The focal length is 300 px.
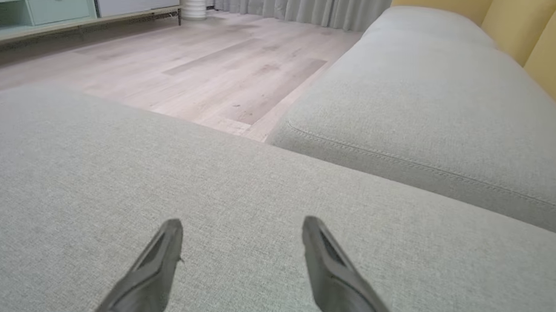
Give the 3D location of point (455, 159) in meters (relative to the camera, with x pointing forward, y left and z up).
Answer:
(0.459, -0.250, -0.008)

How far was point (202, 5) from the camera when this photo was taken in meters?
3.157

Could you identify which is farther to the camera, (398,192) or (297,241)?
(398,192)

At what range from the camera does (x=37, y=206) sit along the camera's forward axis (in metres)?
0.211

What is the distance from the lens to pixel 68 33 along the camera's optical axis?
222.2 centimetres

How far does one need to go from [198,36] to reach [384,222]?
262.6 cm

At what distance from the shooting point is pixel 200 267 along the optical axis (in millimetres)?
183

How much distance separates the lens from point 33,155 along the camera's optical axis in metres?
0.272

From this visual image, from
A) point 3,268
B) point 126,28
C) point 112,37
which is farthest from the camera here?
point 126,28

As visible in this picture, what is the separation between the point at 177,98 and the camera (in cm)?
141.7

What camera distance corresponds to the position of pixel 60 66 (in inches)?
64.25

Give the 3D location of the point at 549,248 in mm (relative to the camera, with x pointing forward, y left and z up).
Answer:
(271, -235, -81)

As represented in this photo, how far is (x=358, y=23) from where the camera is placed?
3.415 meters

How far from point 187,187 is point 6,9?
2.210 m

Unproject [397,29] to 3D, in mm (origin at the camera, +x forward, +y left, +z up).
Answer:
(1332, -466, 495)

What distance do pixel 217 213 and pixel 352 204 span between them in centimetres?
12.1

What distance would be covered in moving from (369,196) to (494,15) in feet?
7.269

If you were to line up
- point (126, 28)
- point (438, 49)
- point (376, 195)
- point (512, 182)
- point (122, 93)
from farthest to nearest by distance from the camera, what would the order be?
point (126, 28), point (122, 93), point (438, 49), point (512, 182), point (376, 195)

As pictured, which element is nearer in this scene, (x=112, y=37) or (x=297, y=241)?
(x=297, y=241)

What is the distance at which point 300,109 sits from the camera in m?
0.560

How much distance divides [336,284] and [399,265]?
160 millimetres

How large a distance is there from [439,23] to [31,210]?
1.826 metres

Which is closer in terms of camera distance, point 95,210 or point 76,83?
point 95,210
